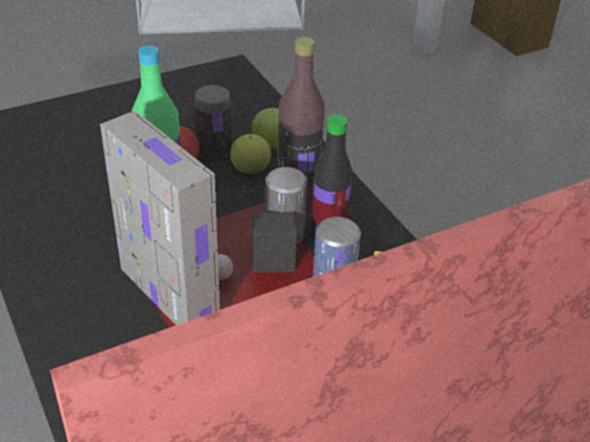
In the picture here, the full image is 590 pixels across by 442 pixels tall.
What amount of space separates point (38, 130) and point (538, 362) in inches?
43.11

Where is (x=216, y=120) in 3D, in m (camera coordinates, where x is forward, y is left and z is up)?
(1.472, 0.141, 0.181)

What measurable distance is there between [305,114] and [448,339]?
653mm

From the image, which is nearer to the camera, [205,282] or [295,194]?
[205,282]

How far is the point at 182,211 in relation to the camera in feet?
3.434

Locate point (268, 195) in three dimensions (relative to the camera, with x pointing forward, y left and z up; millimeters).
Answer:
(1302, 43, 41)

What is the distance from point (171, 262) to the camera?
3.722 feet

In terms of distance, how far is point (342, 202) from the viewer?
131.4 centimetres

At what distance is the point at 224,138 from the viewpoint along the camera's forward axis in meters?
1.507

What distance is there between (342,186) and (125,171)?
35.0 cm

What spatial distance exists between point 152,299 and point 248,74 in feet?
2.267

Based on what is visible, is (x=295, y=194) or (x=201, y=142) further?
(x=201, y=142)

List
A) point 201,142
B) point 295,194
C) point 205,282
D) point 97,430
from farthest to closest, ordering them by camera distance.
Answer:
point 201,142 → point 295,194 → point 205,282 → point 97,430

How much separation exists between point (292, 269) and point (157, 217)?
0.943ft

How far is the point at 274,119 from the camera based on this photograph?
1.523m

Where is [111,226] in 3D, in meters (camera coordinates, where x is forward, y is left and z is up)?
(1.387, 0.310, -0.010)

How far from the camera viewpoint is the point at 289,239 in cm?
126.9

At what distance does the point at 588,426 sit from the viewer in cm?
105.3

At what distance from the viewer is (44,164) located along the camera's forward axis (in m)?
1.511

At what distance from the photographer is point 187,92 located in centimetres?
171.3

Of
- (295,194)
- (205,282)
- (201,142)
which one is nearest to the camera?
(205,282)

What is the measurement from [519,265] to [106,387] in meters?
0.374
